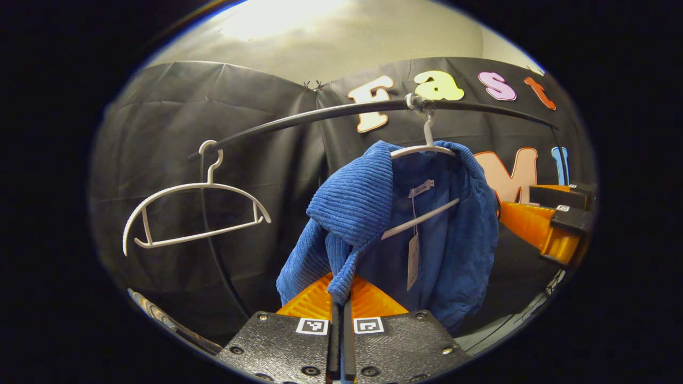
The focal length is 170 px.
Prompt: does the spot at pixel (227,239) sit closer to the lens than the spot at pixel (275,83) does
Response: Yes

Prompt: How far is the spot at pixel (344,123) beyond the spot at pixel (476,173) as seen from the camera? A rough figure will do.
Response: 68 cm

Prompt: i need the depth for the spot at pixel (216,245)
A rough figure will do.
Response: 23 cm

Prompt: Along the viewing direction, how far away is the spot at pixel (444,159)? A rough figure will do.
Response: 19 cm

Prompt: Q: distance between the spot at pixel (216,245) and the spot at pixel (227,239)? A rough figure will do.
Response: 31 cm

